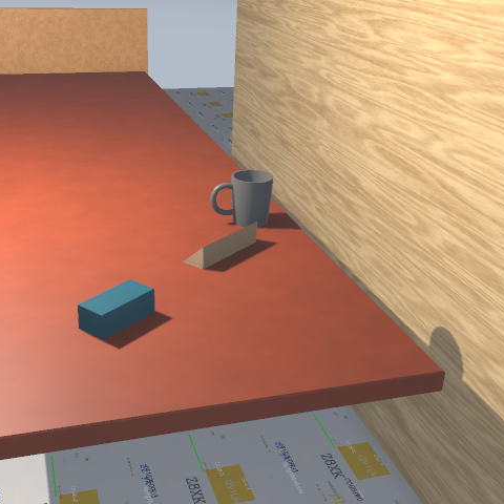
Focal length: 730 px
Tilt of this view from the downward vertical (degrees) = 66
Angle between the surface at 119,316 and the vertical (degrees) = 0
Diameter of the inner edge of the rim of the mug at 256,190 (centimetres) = 6.6
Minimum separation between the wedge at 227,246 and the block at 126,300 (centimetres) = 14.8
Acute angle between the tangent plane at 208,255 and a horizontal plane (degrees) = 90
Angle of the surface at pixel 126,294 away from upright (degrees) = 90
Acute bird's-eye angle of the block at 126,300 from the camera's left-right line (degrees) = 55
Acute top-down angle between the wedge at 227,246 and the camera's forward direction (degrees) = 34
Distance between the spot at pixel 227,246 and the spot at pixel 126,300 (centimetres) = 26.1
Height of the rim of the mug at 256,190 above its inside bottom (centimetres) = 8.1
